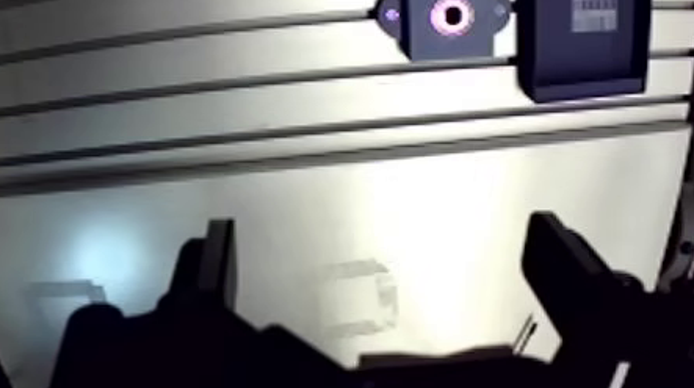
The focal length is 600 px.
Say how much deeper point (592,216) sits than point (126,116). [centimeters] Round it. Roughly 11 cm farther from the camera.
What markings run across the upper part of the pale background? Several dark, roughly parallel lines run across it from left to right.
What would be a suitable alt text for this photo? A dark two-fingered gripper is open over a pale surface, with two dark parts near the top edge.
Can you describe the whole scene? An open gripper with two dark fingers reaches in from the bottom over a pale, brightly lit surface. Nothing is held between the fingers, though faint greyish marks show on the surface. At the top are dark lines and two dark parts, one with a glowing pinkish ring around a dark centre and the other box-like with a pale patch.
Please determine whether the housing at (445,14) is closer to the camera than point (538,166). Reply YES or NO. YES
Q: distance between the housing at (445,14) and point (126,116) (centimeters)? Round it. roughly 29 cm
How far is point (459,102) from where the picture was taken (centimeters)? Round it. Somewhere near 54 cm.
